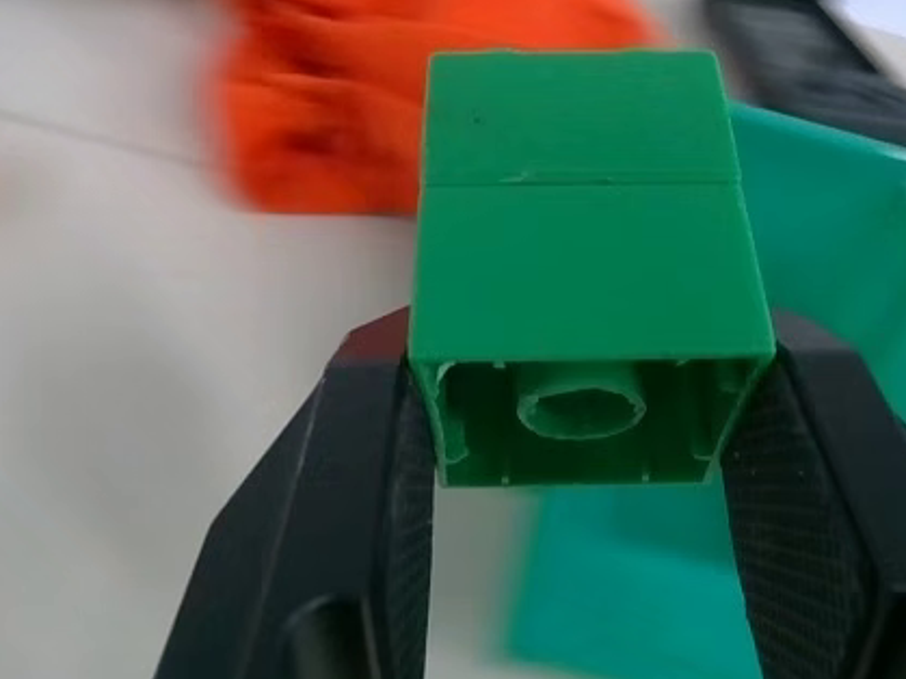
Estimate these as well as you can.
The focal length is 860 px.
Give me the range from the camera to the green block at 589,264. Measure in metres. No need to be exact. Approximately 0.08 m.
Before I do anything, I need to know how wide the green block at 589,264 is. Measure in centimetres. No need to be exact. Approximately 3 cm.
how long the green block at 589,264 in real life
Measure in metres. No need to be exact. Approximately 0.05 m.
